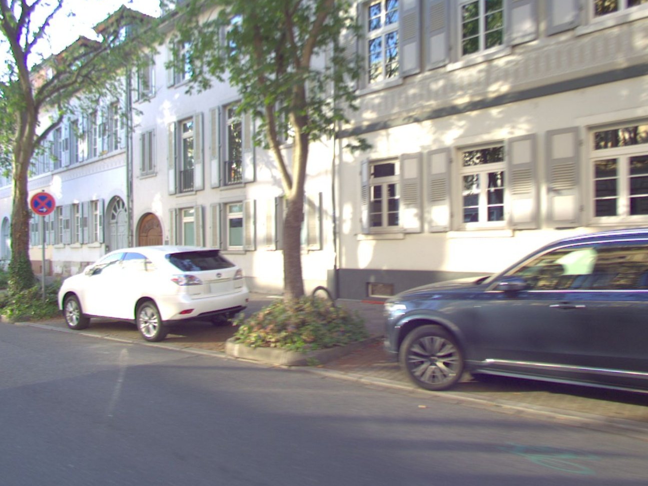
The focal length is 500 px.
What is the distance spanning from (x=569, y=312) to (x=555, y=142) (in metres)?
5.38

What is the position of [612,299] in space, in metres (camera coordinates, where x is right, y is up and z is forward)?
(2.65, -0.50, 4.56)

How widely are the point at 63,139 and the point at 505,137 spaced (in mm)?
23609

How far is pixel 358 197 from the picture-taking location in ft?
40.8

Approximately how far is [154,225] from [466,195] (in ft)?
43.6

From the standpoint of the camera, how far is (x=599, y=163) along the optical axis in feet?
29.1

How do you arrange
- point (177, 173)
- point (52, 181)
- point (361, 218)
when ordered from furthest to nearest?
point (52, 181)
point (177, 173)
point (361, 218)

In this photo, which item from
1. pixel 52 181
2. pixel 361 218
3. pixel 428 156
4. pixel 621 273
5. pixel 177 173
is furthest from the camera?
pixel 52 181

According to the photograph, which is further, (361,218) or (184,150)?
(184,150)

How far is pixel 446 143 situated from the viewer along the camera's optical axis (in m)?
10.8

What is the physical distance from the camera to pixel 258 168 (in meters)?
15.1

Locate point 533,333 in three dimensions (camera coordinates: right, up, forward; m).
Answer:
(2.07, -0.86, 4.89)

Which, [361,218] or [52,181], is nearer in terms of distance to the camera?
[361,218]

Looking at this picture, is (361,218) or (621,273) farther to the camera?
(361,218)

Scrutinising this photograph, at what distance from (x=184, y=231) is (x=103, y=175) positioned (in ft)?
22.8

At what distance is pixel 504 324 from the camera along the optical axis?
5112 millimetres

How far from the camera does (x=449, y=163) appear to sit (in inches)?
420

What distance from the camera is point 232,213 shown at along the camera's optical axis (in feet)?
54.2

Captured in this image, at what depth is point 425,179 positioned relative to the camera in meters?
11.1

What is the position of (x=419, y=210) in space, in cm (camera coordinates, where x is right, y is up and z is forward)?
(214, 70, 1117)

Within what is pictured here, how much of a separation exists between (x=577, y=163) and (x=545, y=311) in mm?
5054

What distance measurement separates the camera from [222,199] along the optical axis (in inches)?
644

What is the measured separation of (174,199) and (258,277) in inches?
219
